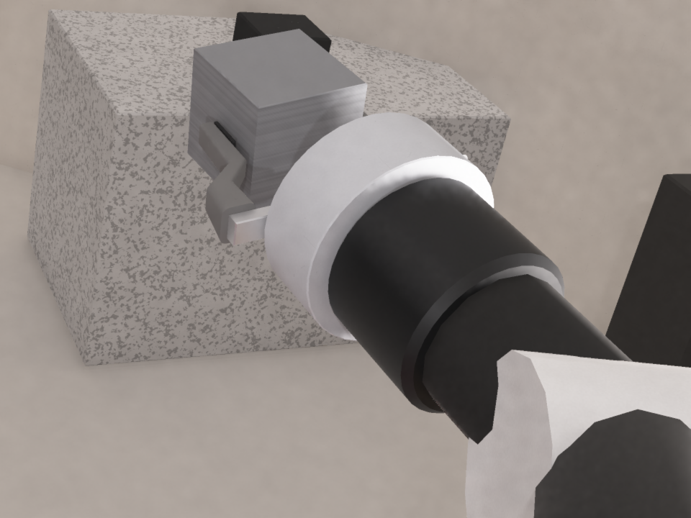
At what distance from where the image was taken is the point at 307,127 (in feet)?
1.64

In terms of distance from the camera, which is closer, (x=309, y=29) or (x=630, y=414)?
(x=630, y=414)

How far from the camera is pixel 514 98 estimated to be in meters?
2.83

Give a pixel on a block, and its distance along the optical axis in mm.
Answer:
(270,103), 483 mm

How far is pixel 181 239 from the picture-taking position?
2433 millimetres

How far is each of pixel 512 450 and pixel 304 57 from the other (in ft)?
0.71

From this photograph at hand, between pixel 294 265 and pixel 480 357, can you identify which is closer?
pixel 480 357

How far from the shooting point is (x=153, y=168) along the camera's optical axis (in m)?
2.32

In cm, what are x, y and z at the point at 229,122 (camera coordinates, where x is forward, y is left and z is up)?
(50.2, 4.6, 5.5)

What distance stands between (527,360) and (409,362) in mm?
57

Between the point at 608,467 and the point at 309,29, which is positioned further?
the point at 309,29

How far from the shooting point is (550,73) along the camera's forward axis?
9.144 ft

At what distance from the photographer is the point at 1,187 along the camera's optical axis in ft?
10.07

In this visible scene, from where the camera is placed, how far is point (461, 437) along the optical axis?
254.9cm

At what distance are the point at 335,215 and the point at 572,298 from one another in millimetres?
2651

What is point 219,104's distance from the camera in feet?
1.66

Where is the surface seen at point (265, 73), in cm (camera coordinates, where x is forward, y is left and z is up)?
(50.2, 3.2, 7.5)

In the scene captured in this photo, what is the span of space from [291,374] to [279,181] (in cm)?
213.2
